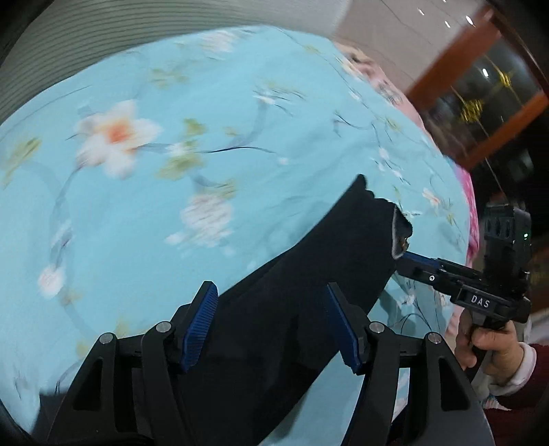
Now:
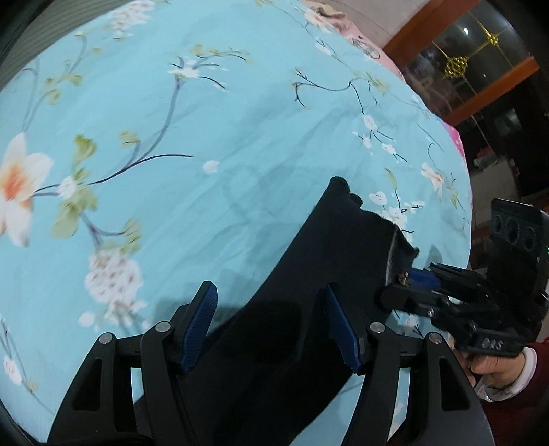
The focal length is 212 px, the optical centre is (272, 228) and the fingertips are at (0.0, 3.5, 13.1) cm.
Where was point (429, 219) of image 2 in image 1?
[426, 227]
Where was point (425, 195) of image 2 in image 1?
[423, 208]
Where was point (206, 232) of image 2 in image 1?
[279, 197]
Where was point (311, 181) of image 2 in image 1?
[342, 182]
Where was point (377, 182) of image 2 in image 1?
[386, 193]
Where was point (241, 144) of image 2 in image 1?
[301, 153]
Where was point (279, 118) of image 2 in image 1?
[324, 141]
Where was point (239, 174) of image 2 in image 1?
[300, 168]
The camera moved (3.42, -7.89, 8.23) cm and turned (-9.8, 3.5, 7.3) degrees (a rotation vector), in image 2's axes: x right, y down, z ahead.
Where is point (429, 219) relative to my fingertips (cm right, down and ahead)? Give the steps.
In image 1: (426, 227)
Lens distortion: too large to triangulate
Depth by eye: about 23.5 cm
Right of the camera: about 21.8 cm
Down from the camera: about -1.4 cm
Offset = (right, down, depth) - fingertips = (21.8, -1.4, 23.5) - (0.0, 3.5, 13.1) = (21.8, -4.9, 10.4) cm
Between the fingers? no
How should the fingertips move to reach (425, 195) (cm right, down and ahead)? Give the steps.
In image 1: (423, 208)
Lens distortion: too large to triangulate
Depth by eye: about 24.5 cm
Right of the camera: about 22.2 cm
Down from the camera: about -4.8 cm
Offset = (right, down, depth) - fingertips = (22.2, -4.8, 24.5) - (0.0, 3.5, 13.1) = (22.2, -8.3, 11.4) cm
Between the fingers? no
